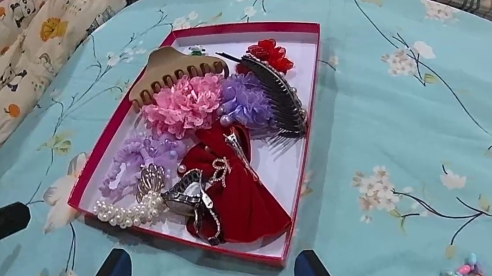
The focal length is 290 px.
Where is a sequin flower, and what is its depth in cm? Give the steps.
Pixel: (185, 106)
Edge pixels: (146, 121), (221, 92)
Apparent span = sqrt((221 - 146)^2 + (121 - 92)^2) = 80 px
Actual span: about 7.8 cm
Distance = focal length * actual span / apparent span = 290 * 7.8 / 80 = 28.3 cm
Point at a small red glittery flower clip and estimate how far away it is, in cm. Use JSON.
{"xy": [265, 50], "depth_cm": 29.2}
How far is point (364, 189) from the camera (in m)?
0.21
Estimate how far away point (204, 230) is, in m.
0.21
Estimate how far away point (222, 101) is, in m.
0.27
